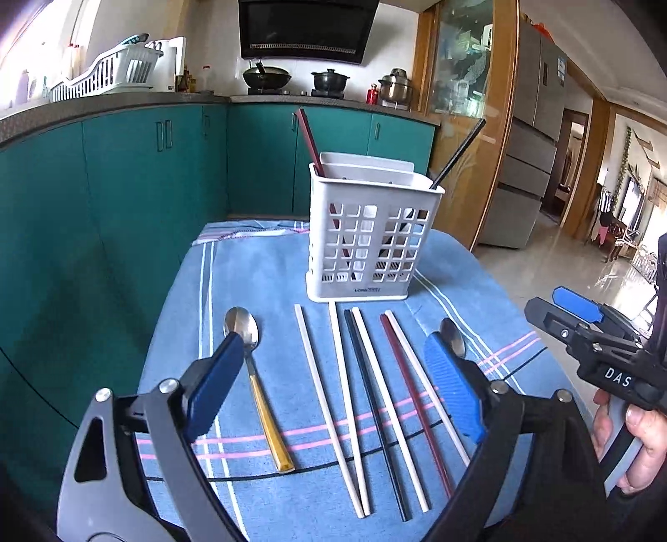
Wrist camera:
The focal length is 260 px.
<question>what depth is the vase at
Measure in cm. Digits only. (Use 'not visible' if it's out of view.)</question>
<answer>not visible</answer>
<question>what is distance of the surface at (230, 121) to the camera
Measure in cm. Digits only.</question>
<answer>121.6</answer>
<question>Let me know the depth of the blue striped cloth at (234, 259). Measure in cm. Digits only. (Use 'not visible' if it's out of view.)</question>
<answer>36.8</answer>
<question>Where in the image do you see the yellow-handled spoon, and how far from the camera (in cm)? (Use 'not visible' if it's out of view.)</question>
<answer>(254, 375), 21.4 cm</answer>
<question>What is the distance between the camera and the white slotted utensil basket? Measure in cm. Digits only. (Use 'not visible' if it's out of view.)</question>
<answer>27.2</answer>
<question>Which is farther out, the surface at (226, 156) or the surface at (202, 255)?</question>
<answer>surface at (226, 156)</answer>
